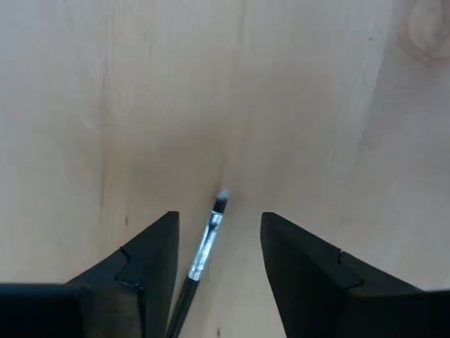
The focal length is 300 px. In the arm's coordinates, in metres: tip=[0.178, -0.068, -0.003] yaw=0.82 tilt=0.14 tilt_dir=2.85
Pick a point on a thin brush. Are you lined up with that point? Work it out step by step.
Thin brush: pixel (206, 248)
Going straight down, the gripper lands at: (218, 215)
Error right in the image ≈ -0.005 m
Error up in the image ≈ -0.014 m
Image right, in the arm's axes = (cos(yaw), sin(yaw)) = (cos(0.82), sin(0.82)) = (0.682, 0.731)
Image up, in the arm's axes = (-sin(yaw), cos(yaw)) = (-0.731, 0.682)
Move = error right * image right + error up * image up = -0.005 * (0.682, 0.731) + (-0.014) * (-0.731, 0.682) = (0.007, -0.013) m
Goal = tip + move = (0.178, -0.068) + (0.007, -0.013) = (0.185, -0.081) m
Length of the move = sqrt(0.007^2 + (-0.013)^2) = 0.015 m
Lined up (within 0.02 m)? 0.015 < 0.02, so yes
